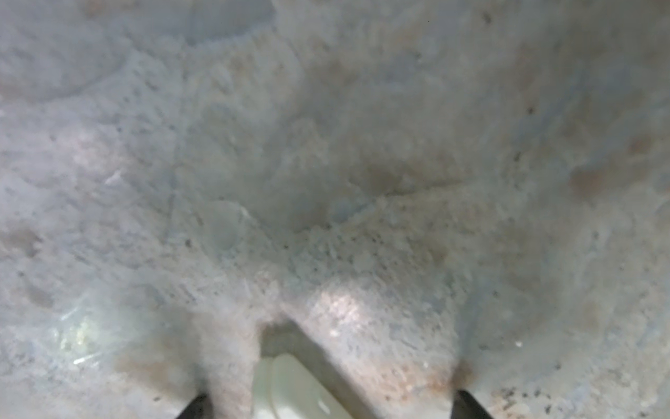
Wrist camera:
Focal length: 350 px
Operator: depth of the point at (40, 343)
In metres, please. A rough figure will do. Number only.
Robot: 0.08
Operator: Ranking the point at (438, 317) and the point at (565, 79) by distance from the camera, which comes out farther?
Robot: point at (438, 317)
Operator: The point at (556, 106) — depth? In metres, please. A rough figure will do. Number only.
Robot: 0.07
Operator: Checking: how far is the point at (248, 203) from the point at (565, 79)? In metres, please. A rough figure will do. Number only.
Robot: 0.06
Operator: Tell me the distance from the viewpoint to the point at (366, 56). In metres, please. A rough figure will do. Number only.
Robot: 0.06
